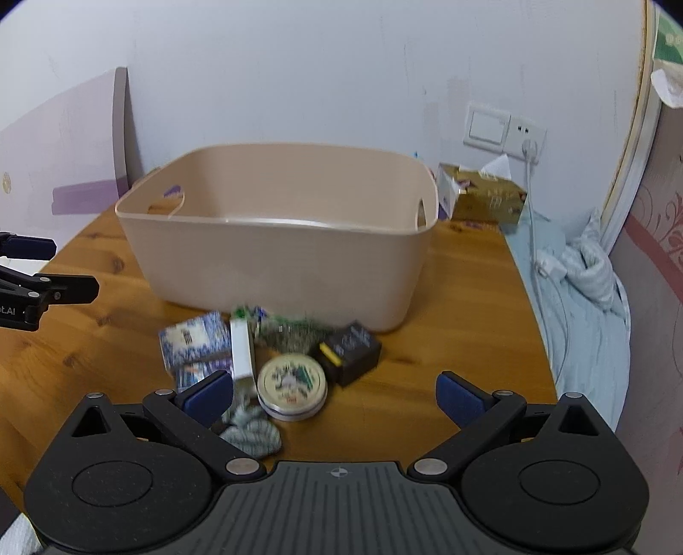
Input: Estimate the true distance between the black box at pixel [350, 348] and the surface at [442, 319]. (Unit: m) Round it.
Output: I get 0.12 m.
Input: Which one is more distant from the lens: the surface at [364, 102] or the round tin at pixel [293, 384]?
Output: I think the surface at [364, 102].
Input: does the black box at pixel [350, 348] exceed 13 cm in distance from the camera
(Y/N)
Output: Y
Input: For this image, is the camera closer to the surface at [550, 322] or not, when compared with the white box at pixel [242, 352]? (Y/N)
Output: N
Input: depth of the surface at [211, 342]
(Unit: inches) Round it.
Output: Roughly 10 in from the viewpoint.
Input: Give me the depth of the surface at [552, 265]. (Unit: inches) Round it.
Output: About 18 in from the camera.
